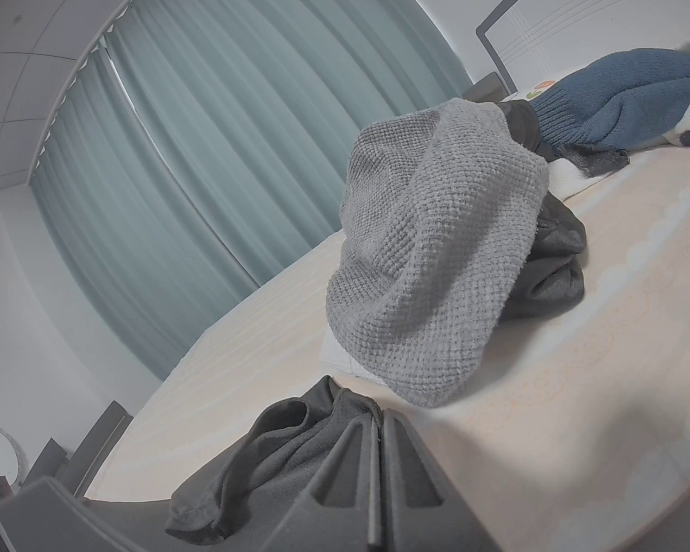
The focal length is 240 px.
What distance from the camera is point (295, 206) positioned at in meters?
1.280

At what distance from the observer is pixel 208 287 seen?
1488mm

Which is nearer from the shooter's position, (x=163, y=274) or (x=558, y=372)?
(x=558, y=372)

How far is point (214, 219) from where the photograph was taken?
52.22 inches

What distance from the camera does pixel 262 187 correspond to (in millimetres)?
1253

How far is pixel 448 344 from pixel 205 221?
1576 mm

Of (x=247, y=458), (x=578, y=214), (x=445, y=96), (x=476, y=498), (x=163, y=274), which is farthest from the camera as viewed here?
(x=163, y=274)

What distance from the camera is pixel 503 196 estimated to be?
0.285ft

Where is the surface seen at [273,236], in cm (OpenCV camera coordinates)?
(-40.6, -22.4, 134.5)

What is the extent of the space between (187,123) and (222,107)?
24.2 cm

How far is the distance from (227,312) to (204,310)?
0.619 ft

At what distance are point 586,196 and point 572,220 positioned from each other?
0.249 ft

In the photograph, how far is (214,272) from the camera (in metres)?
1.447

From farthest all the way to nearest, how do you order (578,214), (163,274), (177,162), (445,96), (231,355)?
(163,274) > (177,162) > (445,96) > (231,355) > (578,214)

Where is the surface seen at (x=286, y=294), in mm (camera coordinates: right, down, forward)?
(-135, 41, 550)

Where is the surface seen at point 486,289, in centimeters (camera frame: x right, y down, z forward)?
(5.0, 0.4, 7.5)

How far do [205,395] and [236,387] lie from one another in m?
0.111

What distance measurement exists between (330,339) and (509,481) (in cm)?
13.5

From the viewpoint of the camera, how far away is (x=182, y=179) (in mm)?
1250

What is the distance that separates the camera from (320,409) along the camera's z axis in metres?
0.122

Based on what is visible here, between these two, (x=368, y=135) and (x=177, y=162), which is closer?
(x=368, y=135)

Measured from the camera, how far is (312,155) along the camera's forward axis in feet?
3.877

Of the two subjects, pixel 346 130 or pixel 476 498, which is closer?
pixel 476 498
